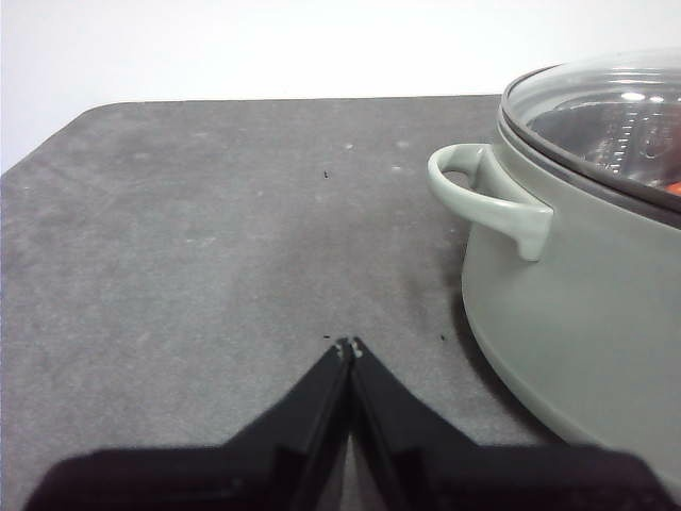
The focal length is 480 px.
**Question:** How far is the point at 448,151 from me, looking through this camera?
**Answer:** 0.235 meters

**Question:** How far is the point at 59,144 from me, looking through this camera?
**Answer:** 0.580 meters

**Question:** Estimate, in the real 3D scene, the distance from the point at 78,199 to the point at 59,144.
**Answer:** 0.171 meters

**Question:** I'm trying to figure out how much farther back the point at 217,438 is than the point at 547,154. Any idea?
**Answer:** 0.051 meters

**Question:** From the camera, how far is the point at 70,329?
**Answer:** 0.311 meters

